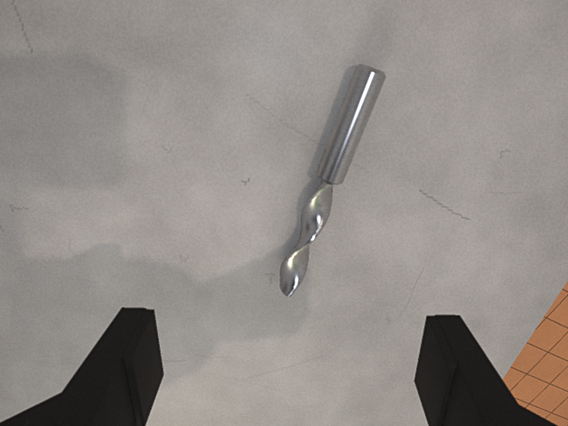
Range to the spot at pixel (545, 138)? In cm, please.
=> 15.6 centimetres.
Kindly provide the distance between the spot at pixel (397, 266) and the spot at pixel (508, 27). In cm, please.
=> 9.4 centimetres.
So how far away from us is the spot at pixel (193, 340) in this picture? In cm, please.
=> 18.6 centimetres.
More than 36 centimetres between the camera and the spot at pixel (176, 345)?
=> No.
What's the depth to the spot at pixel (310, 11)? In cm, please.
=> 13.4 centimetres.
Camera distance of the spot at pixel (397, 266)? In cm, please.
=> 17.6 centimetres.
